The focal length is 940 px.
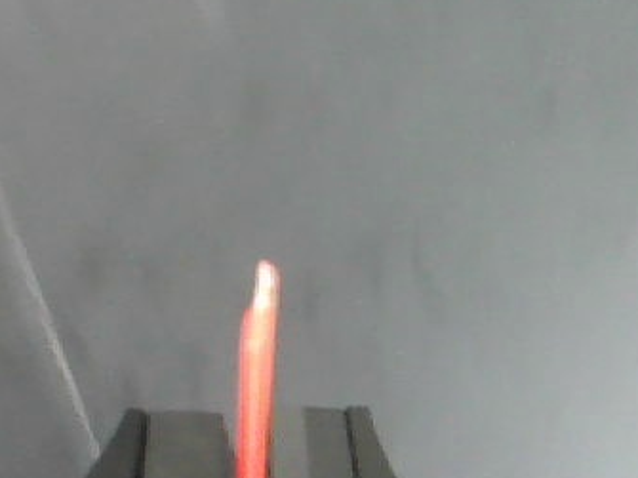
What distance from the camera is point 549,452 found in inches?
8.80

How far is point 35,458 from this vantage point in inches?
9.06

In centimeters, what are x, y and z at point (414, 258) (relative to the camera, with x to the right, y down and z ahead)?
(2.4, 0.5, 24.1)

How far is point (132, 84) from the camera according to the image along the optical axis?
261 millimetres

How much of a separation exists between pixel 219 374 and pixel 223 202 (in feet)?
0.150

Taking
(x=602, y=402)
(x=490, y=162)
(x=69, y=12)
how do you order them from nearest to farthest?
(x=602, y=402), (x=490, y=162), (x=69, y=12)

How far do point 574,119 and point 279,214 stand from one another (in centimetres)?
8.0

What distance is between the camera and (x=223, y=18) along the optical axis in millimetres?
266

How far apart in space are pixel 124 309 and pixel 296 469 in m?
0.151

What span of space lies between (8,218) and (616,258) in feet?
0.518

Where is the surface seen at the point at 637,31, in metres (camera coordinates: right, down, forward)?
(0.084, -0.055, 0.256)

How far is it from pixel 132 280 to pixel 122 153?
37mm

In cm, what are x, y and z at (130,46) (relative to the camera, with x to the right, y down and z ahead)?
(-5.4, -5.5, 26.5)

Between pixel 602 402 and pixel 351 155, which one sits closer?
pixel 602 402

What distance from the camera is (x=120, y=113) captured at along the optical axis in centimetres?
25.9

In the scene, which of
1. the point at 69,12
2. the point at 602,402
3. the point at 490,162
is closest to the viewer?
the point at 602,402

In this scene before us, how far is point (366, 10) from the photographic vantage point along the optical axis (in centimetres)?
26.4

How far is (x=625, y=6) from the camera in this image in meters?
0.259

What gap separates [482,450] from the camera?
0.737 feet

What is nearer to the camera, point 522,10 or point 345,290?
point 345,290

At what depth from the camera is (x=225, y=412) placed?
23.3 cm

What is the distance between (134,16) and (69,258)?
2.92 inches

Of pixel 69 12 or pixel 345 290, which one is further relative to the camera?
pixel 69 12
